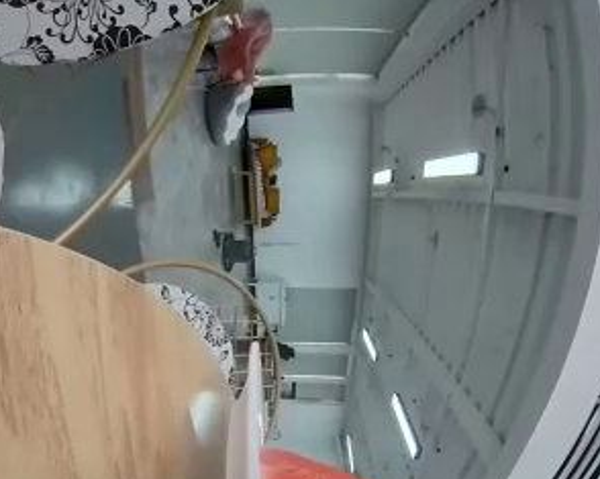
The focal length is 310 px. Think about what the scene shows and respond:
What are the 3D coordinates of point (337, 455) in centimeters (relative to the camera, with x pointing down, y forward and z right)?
(378.3, 464.6, 82.7)

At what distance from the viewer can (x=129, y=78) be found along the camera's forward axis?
166.8cm

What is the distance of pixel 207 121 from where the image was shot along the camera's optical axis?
369.0cm

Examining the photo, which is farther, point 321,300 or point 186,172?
point 321,300

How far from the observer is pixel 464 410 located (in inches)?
95.73

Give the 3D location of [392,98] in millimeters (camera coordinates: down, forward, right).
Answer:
(-2338, 5226, 1522)

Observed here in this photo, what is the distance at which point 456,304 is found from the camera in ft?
10.151

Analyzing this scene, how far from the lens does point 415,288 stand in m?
4.106

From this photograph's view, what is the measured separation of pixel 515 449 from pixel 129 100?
3221 millimetres

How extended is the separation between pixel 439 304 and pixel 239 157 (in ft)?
12.483

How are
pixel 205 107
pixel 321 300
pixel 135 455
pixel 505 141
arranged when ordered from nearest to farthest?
pixel 135 455 < pixel 505 141 < pixel 205 107 < pixel 321 300

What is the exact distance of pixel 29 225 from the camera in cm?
72.9

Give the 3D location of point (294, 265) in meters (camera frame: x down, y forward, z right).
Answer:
(0.491, 5.938, -0.092)

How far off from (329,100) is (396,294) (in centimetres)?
339.8

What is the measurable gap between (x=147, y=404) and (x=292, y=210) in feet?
19.005

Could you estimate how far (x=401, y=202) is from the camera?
15.990 feet

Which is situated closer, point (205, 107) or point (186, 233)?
point (186, 233)

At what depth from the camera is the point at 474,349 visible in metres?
2.651

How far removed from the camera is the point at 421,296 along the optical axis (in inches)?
154.32

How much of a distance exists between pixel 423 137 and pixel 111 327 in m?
4.601

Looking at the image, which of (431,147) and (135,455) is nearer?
(135,455)

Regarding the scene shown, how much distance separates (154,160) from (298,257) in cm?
407.6

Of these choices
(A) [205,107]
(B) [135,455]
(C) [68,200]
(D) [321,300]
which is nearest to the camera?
(B) [135,455]
